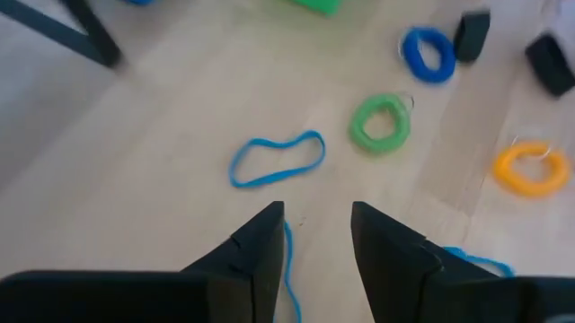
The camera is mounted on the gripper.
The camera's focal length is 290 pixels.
| distance from camera to the spot at <229, 157> | 20.9 cm |
| distance from camera to the spot at <293, 166> | 21.1 cm |
| distance from camera to the spot at <130, 250> | 18.1 cm |
| distance from camera to the spot at <475, 83> | 25.4 cm |
